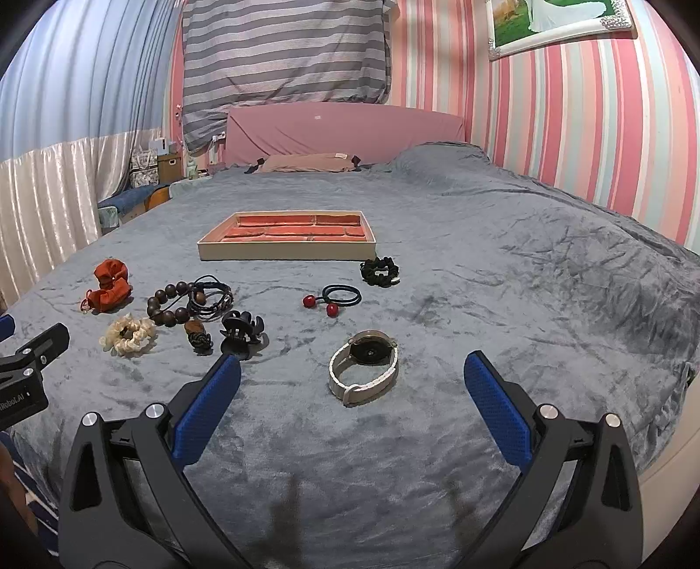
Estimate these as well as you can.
> Estimate how far from the lens the spot at pixel <349, 90> is.
It's roughly 1819 millimeters from the lens.
> For this image, determine the depth of the spot at pixel <561, 337>.
Estimated at 292 millimeters.
> Tell me the distance from the viewpoint to the spot at pixel <178, 199>.
Somewhere near 998 millimeters.
> I'd like the distance from the camera to the spot at pixel <493, 209>.
697 millimeters, roughly.
> From the camera's point of view, how much farther is the spot at pixel <199, 148> than the spot at pixel <297, 258>?
Roughly 1464 millimeters farther from the camera.
